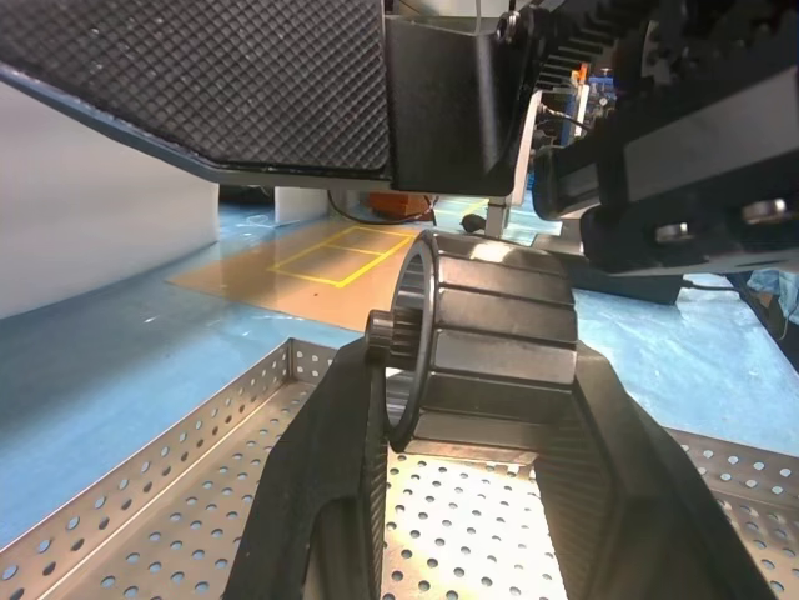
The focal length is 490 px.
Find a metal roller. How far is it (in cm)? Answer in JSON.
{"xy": [482, 358], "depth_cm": 7.0}
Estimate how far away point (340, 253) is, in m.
0.76
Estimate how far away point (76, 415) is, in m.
0.35
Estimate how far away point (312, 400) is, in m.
0.07
